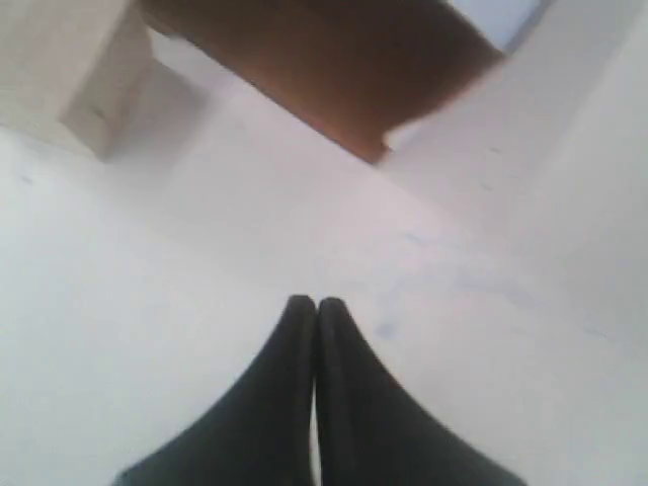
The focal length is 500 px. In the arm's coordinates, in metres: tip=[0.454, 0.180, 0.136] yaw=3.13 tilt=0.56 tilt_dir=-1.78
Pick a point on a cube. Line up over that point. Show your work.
Cube: at (71, 61)
Spot straight below the gripper: (287, 341)
Gap right in the picture ≈ -0.091 m
Gap up in the picture ≈ 0.107 m
Picture right, in the arm's axes = (cos(yaw), sin(yaw)) = (cos(3.13), sin(3.13)) = (-1.000, 0.012)
Picture up, in the arm's axes = (-sin(yaw), cos(yaw)) = (-0.012, -1.000)
Move = gap right * picture right + gap up * picture up = -0.091 * (-1.000, 0.012) + 0.107 * (-0.012, -1.000) = (0.090, -0.108) m
Target = tip + move = (0.454, 0.180) + (0.090, -0.108) = (0.544, 0.072) m
Length of the move = sqrt(0.090^2 + (-0.108)^2) = 0.141 m
Lined up to begin with (within 0.02 m)? 0.141 >= 0.02, so no
